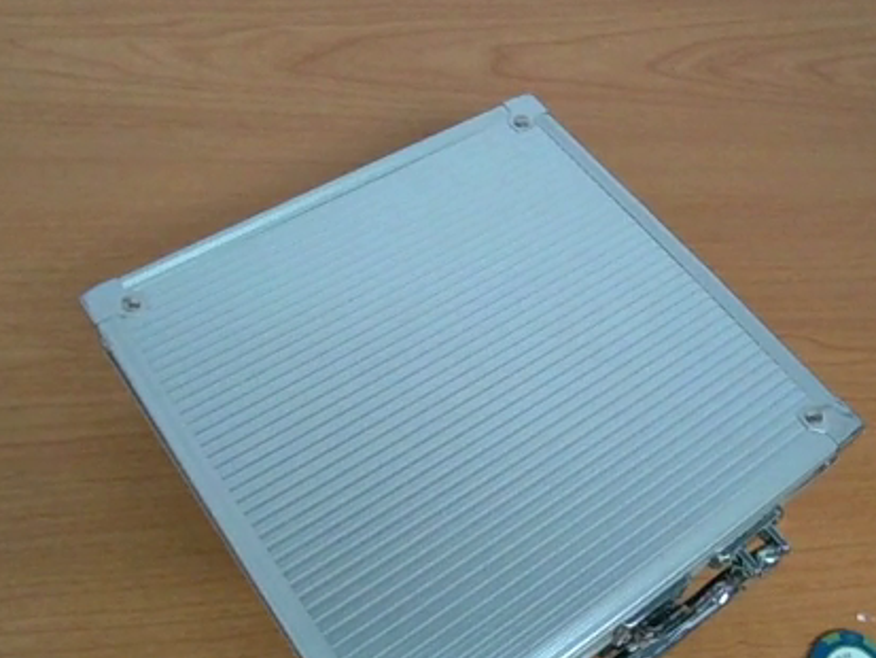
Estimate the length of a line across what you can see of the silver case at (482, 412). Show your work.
True size ≈ 20.0 cm
Endpoints: (242, 567), (704, 270)
Apparent size = √((704 - 242)² + (567 - 270)²) = 549 px
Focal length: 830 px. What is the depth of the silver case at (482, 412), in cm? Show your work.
Depth = focal length · true size / apparent size = 830 · 20.0 / 549 = 30.2 cm
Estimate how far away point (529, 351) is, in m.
0.296
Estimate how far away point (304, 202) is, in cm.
31.8
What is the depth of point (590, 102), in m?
0.450
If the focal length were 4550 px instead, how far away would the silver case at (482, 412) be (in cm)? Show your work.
Depth = focal length · true size / apparent size = 4550 · 20.0 / 549 = 165.8 cm
